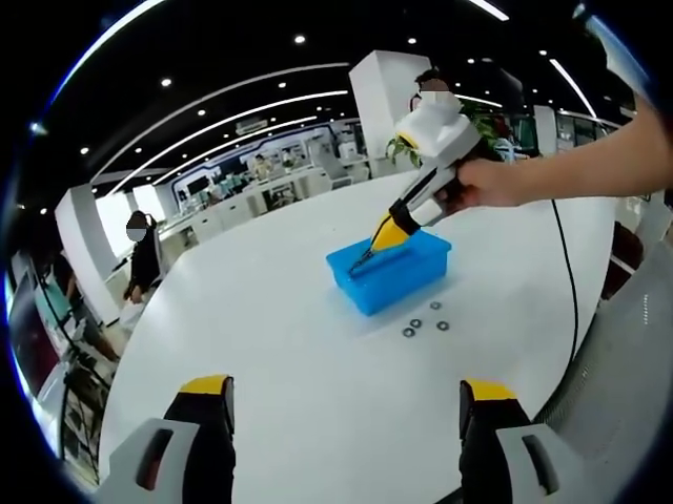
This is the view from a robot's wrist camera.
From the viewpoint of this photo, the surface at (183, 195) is 381.9 centimetres away.
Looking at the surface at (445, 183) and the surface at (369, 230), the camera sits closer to the surface at (445, 183).
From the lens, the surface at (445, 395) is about 18.1 centimetres away.
